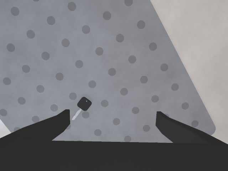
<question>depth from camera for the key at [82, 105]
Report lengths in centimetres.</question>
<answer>About 23 cm from the camera.</answer>
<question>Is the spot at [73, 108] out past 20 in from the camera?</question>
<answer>no</answer>
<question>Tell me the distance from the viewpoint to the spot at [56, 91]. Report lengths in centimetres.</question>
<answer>That's 23 cm.</answer>
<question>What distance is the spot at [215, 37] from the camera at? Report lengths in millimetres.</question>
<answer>The depth is 221 mm.</answer>
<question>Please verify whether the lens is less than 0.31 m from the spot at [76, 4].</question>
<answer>yes</answer>
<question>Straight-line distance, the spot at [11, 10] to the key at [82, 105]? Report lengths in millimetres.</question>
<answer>Approximately 233 mm.</answer>
